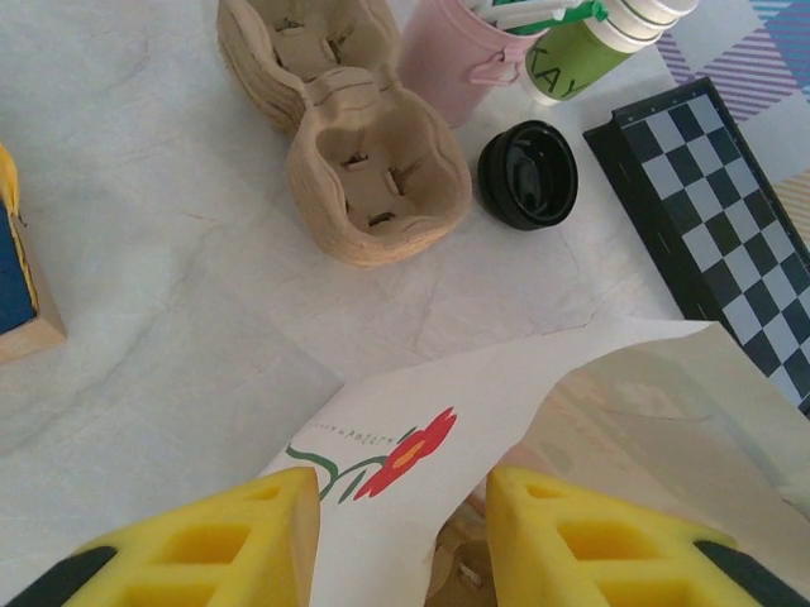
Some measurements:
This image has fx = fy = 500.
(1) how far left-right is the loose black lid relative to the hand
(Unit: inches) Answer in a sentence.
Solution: The side-to-side move that centers the gripper on the loose black lid is 4.5 inches to the right.
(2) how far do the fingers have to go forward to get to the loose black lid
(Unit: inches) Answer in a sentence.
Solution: Ignoring sideways offset, the loose black lid is ahead of the fingertips along the gripper's pointing direction by 14.6 inches.
